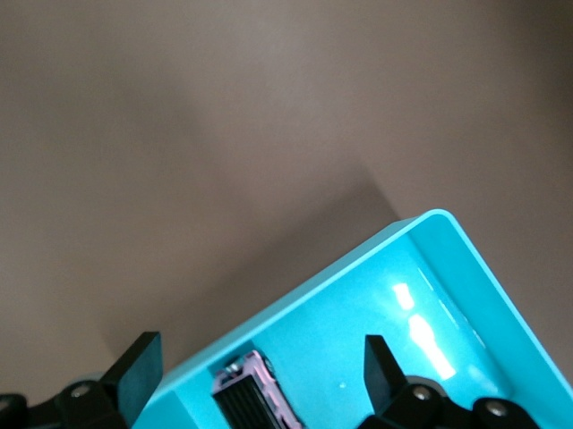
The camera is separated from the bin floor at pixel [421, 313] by 36 cm.
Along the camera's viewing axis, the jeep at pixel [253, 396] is 32 cm out.
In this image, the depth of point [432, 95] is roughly 36 cm.
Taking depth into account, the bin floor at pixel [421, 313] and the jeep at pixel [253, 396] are 19 cm apart.
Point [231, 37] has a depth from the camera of 36 cm.
